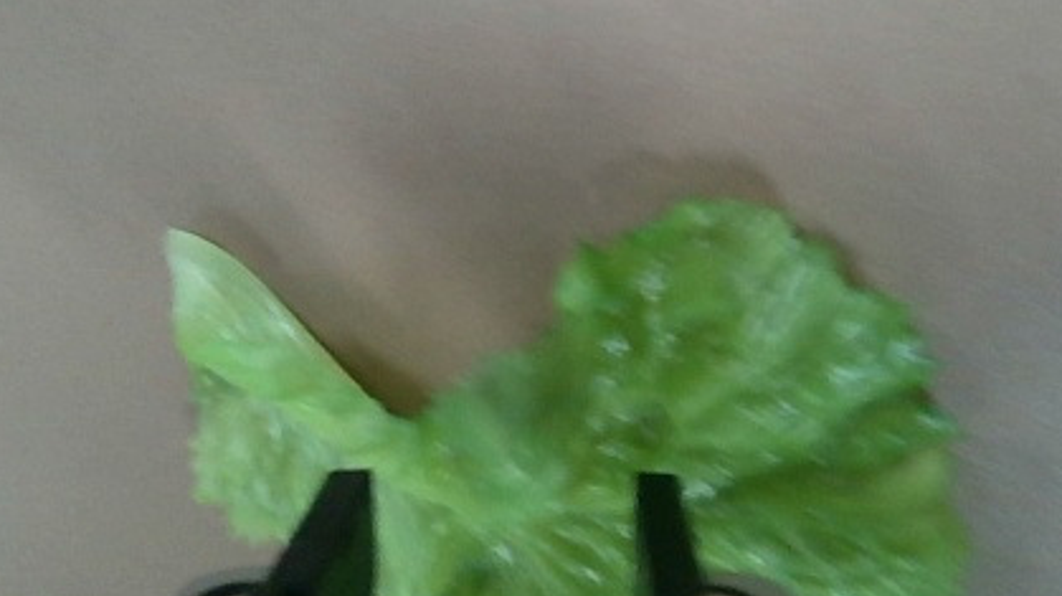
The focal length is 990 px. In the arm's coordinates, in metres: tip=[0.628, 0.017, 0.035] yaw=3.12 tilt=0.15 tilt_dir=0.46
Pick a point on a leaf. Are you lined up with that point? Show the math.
Leaf: at (594, 462)
Spot straight below the gripper: (528, 484)
Gap right in the picture ≈ 0.013 m
Gap up in the picture ≈ 0.002 m
Picture right, in the arm's axes = (cos(yaw), sin(yaw)) = (cos(3.12), sin(3.12)) = (-1.000, 0.022)
Picture up, in the arm's axes = (-sin(yaw), cos(yaw)) = (-0.022, -1.000)
Move = gap right * picture right + gap up * picture up = 0.013 * (-1.000, 0.022) + 0.002 * (-0.022, -1.000) = (-0.013, -0.002) m
Target = tip + move = (0.628, 0.017) + (-0.013, -0.002) = (0.615, 0.015) m
Distance to move = sqrt((-0.013)^2 + (-0.002)^2) = 0.013 m
Lined up (within 0.02 m)? 0.013 < 0.02, so yes
